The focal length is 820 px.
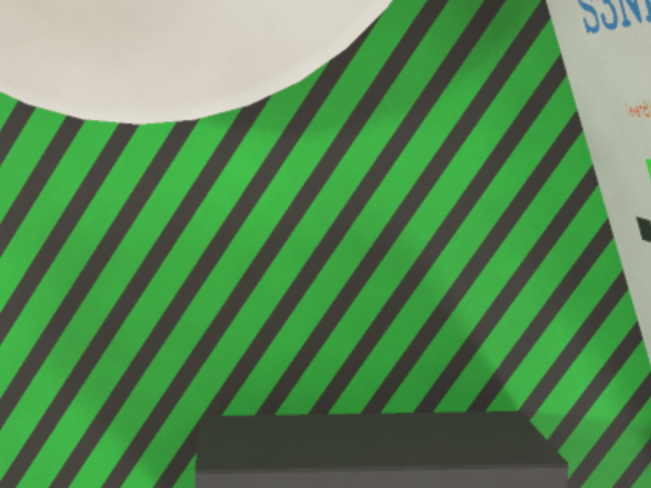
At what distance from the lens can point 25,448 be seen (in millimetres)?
241

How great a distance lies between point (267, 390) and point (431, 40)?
4.39 inches

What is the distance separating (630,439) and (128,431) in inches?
6.03

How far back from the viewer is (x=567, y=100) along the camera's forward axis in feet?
0.787

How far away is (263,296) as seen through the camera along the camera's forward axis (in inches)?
9.46

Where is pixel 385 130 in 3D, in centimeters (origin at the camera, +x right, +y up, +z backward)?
(1.7, 3.2, -23.6)

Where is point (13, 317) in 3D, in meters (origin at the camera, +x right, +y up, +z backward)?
(-0.091, -0.022, -0.234)

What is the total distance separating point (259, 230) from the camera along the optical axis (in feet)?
0.777

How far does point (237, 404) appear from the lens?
0.245 m

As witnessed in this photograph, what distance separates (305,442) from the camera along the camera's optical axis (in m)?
0.226

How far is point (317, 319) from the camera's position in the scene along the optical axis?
0.798ft

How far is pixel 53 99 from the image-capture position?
205 mm

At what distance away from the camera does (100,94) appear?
0.207 m

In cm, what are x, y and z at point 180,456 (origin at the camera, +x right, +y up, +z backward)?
(-4.4, -6.4, -24.6)
